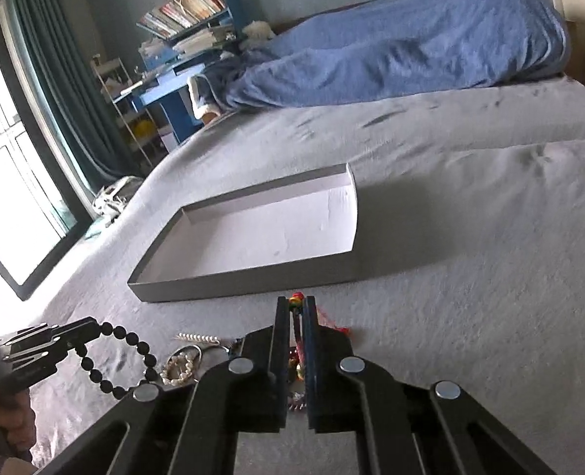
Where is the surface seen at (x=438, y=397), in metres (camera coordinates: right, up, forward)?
(0.037, -0.041, 0.063)

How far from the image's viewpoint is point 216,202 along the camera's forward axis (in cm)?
48.0

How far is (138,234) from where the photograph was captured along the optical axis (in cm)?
55.5

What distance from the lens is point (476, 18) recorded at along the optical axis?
1.974ft

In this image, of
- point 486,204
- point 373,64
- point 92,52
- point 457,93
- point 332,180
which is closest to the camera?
point 486,204

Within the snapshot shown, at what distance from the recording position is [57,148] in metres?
1.59

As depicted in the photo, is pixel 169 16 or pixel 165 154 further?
pixel 165 154

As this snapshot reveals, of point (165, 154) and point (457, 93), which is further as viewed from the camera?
point (165, 154)

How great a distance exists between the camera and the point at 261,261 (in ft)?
1.18

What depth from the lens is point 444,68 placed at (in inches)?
28.41

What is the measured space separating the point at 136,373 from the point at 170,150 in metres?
2.08

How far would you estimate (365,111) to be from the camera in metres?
0.72

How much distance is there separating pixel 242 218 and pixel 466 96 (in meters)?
0.63

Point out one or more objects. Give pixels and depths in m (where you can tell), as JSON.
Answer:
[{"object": "pink cord bracelet", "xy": [297, 354]}, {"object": "shallow grey tray", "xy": [246, 287], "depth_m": 0.311}, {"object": "green curtain", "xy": [26, 58]}]

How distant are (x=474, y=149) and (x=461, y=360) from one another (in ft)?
1.19

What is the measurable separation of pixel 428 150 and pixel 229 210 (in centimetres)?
34.4

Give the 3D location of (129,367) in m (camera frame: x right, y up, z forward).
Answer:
(-0.183, -0.147, 0.283)

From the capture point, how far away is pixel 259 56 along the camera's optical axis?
1.18 m
